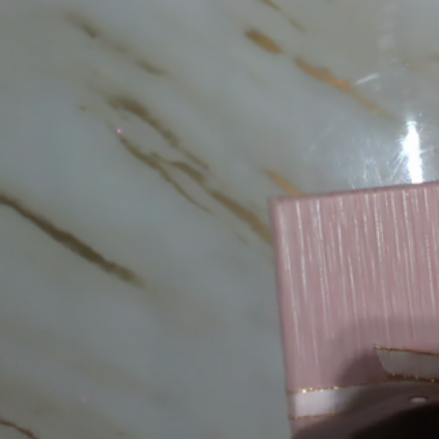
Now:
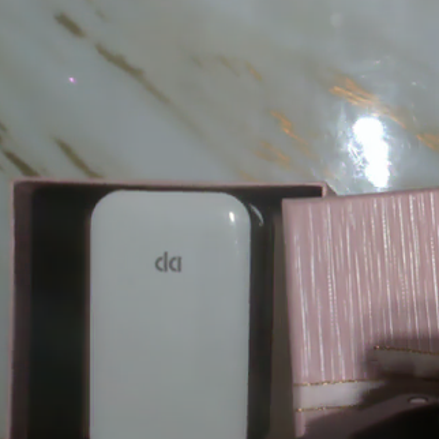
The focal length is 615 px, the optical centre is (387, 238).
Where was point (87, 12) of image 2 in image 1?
[281, 25]
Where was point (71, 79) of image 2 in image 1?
[273, 101]
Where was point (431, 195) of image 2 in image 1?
moved
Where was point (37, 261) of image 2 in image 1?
hidden
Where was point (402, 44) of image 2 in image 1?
out of view
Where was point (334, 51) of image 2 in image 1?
out of view
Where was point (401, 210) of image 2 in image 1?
moved
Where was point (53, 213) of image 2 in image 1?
hidden
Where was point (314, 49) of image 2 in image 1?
out of view
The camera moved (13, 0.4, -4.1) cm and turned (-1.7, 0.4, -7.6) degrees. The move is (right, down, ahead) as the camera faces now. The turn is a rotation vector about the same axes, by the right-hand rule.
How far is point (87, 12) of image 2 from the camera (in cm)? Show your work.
In image 1: (281, 25)
Lens distortion: small
Corrected for the turn = (281, 25) rotated by (1.7, -0.4, 7.6) degrees = (306, -8)
Parallax in x = 306 - 87 = 219 px
Pixels from centre = 306 - 387 = -81 px
Depth = (focal length * move right - pixels from centre * move ahead) / parallax = (615 * 13 - (-81) * (-4.1)) / 219 = (7995 - 332.1) / 219 = 7662.9 / 219 = 35.0 cm
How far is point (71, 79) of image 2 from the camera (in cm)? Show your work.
In image 1: (273, 101)
Lens distortion: small
Corrected for the turn = (273, 101) rotated by (1.7, -0.4, 7.6) degrees = (288, 67)
Parallax in x = 288 - 71 = 217 px
Pixels from centre = 288 - 387 = -99 px
Depth = (focal length * move right - pixels from centre * move ahead) / parallax = (615 * 13 - (-99) * (-4.1)) / 217 = (7995 - 405.9) / 217 = 7589.1 / 217 = 35.0 cm
